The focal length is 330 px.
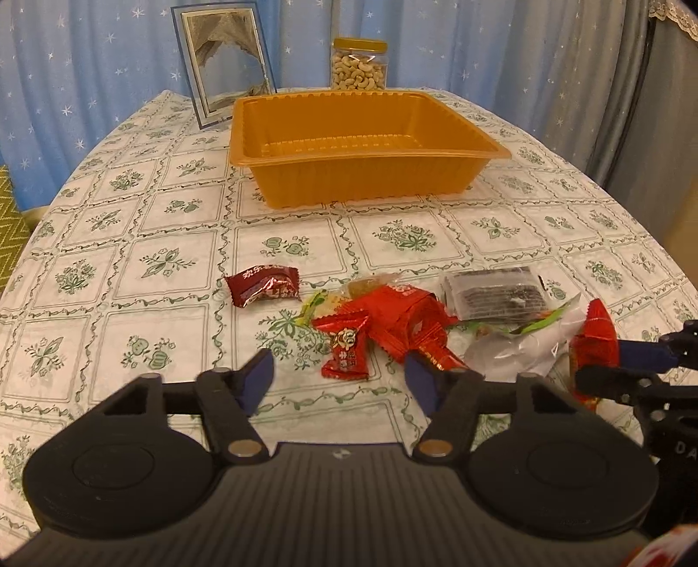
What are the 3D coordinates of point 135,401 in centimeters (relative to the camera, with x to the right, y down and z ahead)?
(-6.0, 3.6, 7.6)

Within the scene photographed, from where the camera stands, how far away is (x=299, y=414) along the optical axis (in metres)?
0.16

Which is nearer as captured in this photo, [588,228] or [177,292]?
[177,292]

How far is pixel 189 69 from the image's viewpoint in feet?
1.25

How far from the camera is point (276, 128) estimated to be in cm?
39.6

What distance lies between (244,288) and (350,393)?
0.313ft

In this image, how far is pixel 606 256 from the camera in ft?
0.90

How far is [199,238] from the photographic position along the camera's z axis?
0.869 feet

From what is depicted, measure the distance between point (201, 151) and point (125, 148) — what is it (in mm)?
175

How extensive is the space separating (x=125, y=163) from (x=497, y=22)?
1.06m

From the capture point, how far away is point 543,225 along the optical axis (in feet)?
1.00

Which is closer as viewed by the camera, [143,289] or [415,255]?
[143,289]

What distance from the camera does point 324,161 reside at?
25.6cm

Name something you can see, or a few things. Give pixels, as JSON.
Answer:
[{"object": "grey drape", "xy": [616, 87]}]

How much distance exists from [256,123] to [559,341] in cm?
40.5

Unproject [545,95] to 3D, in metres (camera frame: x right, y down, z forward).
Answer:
(0.754, -0.667, 0.888)

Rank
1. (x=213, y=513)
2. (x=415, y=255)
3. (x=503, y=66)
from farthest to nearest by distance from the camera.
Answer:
(x=503, y=66) → (x=415, y=255) → (x=213, y=513)

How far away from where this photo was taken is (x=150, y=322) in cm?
19.9
